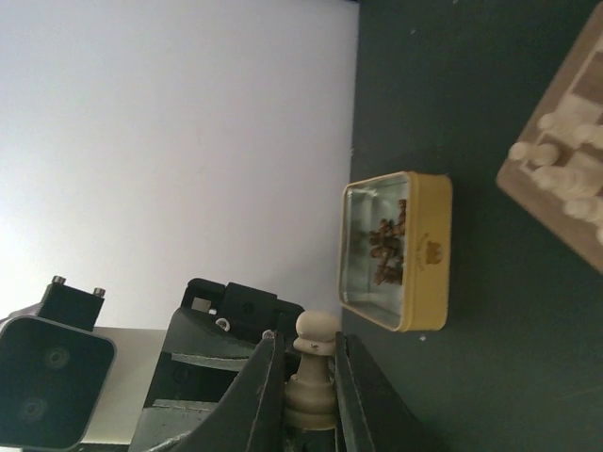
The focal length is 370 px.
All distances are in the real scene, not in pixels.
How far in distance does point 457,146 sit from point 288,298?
44.4cm

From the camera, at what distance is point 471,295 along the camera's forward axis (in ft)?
1.243

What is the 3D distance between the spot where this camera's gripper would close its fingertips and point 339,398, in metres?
0.020

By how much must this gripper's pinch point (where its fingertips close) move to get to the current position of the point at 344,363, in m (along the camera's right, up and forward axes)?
(0.007, 0.006, -0.022)

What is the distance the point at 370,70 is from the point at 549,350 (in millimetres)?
504

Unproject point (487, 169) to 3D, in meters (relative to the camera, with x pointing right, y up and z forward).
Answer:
(0.189, 0.057, 0.365)

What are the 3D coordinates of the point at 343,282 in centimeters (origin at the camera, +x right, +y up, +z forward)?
(7.0, -8.6, 57.0)

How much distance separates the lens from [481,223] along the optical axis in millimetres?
369

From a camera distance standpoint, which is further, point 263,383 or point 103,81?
point 103,81

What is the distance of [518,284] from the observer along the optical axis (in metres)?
0.324

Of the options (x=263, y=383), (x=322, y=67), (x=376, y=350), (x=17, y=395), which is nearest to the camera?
(x=263, y=383)

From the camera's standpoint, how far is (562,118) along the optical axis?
0.839 ft

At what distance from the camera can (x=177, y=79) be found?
2.201 feet

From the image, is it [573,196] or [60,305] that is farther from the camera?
[573,196]

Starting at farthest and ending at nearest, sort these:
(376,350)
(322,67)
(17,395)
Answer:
(322,67)
(376,350)
(17,395)

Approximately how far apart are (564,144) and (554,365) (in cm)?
17.2

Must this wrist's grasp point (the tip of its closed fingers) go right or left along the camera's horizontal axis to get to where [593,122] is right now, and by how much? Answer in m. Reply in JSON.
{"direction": "right", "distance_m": 0.196}

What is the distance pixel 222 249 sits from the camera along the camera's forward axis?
0.699m

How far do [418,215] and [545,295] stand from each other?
14.2 cm

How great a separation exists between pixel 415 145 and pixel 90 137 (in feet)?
1.763

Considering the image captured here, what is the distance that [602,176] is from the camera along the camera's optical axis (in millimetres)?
239

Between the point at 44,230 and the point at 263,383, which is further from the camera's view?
the point at 44,230

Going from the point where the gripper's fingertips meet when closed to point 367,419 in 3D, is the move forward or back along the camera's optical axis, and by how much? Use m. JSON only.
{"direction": "back", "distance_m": 0.040}

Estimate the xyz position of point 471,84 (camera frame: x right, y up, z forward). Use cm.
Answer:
(18.6, 15.3, 39.2)

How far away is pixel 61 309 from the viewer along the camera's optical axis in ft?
0.483

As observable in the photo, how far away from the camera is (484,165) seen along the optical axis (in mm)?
370

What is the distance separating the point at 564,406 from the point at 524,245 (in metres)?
0.129
